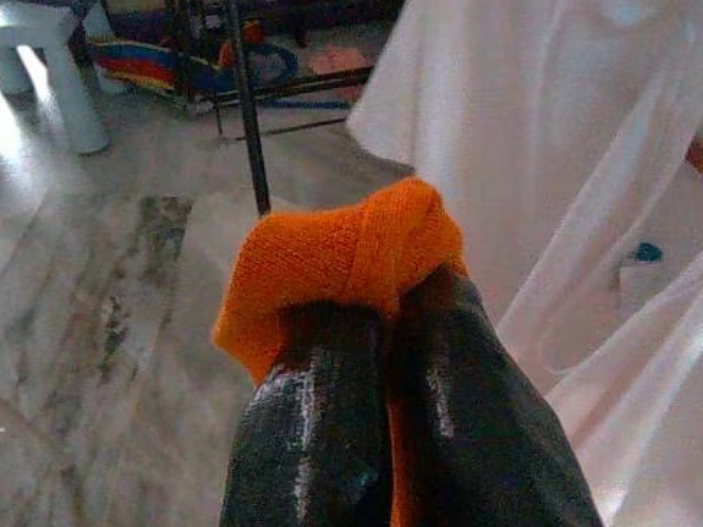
(1) How far apart, point to point, are the surface at <133, 517> and the surface at <5, 380>?
Solution: About 28.5 cm, straight-line.
(2) Work out how far the surface at <254, 238> is from the camera's viewpoint.
Solution: The surface at <254, 238> sits about 7.5 cm away.
(3) Tell me the distance from the camera to the orange cloth at <348, 250>.
Solution: Its depth is about 7.2 cm.
